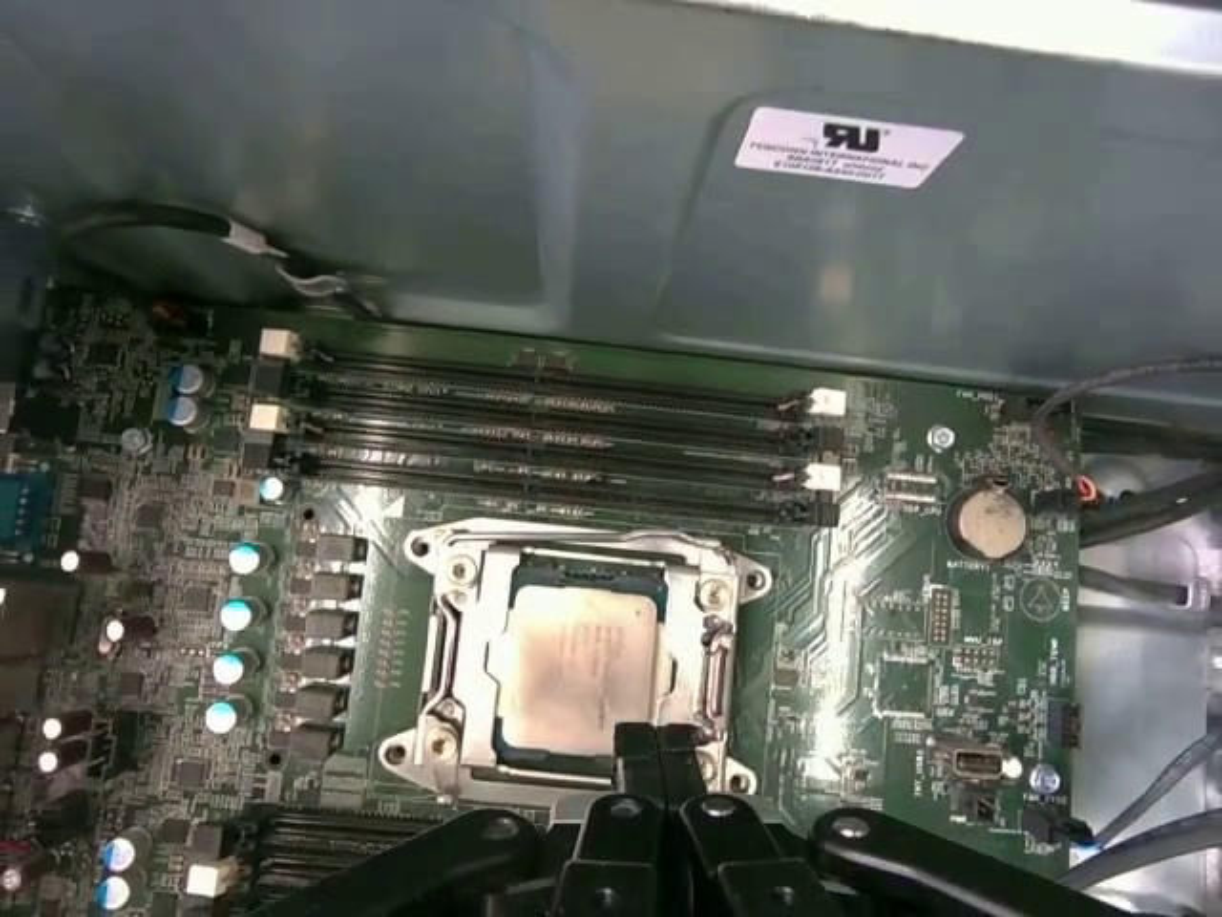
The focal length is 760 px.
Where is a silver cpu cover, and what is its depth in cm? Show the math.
Position in the image: (537, 667)
Opposite edges: (429, 656), (730, 677)
Apparent span = √((730 - 429)² + (677 - 656)²) = 302 px
Physical span ≈ 8.1 cm
Depth = focal length × physical span / apparent span = 760 × 8.1 / 302 = 20.4 cm
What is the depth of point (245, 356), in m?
0.213
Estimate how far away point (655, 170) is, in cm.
12.5
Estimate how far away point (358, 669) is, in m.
0.205
